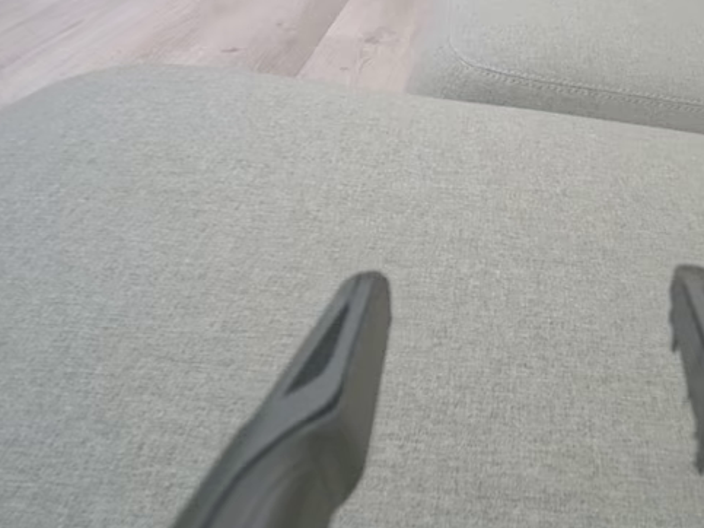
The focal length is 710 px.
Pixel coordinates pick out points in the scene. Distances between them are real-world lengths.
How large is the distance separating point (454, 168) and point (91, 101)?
0.725 feet

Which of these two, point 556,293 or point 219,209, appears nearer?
point 556,293

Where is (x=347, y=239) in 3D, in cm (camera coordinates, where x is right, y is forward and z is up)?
(-0.1, 32.5, 1.1)

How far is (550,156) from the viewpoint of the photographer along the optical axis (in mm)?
400

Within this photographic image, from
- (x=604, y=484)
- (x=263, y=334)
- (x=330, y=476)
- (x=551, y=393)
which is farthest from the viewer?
(x=263, y=334)

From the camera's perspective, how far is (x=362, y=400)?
3.56 inches

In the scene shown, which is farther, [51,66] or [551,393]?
[51,66]

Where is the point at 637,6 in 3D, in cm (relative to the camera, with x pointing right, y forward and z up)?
(30.6, 72.1, 28.3)

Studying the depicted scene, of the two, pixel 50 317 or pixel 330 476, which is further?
pixel 50 317

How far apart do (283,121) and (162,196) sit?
0.335 feet

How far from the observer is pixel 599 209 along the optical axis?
34.7 centimetres

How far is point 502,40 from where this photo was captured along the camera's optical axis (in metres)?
0.66

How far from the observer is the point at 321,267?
1.014ft

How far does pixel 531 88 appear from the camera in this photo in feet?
2.05

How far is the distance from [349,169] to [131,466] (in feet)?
0.62

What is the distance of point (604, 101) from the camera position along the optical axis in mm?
615

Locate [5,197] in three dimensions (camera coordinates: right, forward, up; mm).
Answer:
(-153, 363, 31)

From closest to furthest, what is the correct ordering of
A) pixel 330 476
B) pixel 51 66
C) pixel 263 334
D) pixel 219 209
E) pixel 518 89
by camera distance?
pixel 330 476 < pixel 263 334 < pixel 219 209 < pixel 518 89 < pixel 51 66

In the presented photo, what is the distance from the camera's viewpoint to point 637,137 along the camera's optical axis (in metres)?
0.45

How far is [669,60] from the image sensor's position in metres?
0.63

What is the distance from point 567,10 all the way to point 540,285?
516mm

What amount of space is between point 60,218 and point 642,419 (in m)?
0.26

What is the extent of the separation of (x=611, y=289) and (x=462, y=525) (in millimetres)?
130
